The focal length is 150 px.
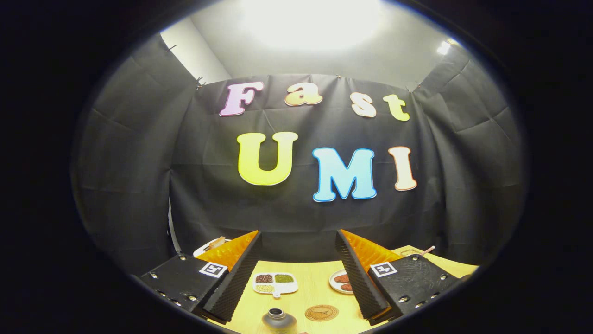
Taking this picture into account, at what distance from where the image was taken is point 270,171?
2.321ft

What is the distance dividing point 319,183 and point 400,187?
48.6 centimetres

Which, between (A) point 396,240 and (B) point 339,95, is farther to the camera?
(B) point 339,95

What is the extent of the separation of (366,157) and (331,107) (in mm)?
403

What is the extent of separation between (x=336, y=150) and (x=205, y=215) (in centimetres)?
78.4

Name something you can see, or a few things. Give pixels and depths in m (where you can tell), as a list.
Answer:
- dark grey bottle [279, 320]
- white divided dish [275, 283]: 0.410 m
- light wooden table [312, 290]
- white plate [341, 281]: 0.392 m
- round brown coaster [321, 312]

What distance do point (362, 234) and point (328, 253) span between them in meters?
0.206

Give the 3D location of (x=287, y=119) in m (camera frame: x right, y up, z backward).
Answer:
(-0.074, 0.335, -0.792)

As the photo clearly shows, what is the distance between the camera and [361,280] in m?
0.062

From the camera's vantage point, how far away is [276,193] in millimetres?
695

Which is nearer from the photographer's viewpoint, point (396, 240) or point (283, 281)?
point (283, 281)

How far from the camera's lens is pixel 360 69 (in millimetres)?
1364

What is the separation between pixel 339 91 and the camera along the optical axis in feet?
2.849

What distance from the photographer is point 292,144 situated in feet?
2.456

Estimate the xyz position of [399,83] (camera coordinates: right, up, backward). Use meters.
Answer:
(1.331, 1.384, -1.376)

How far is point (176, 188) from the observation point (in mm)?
654

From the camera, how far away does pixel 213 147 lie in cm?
72.2

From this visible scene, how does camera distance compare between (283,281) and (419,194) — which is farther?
(419,194)
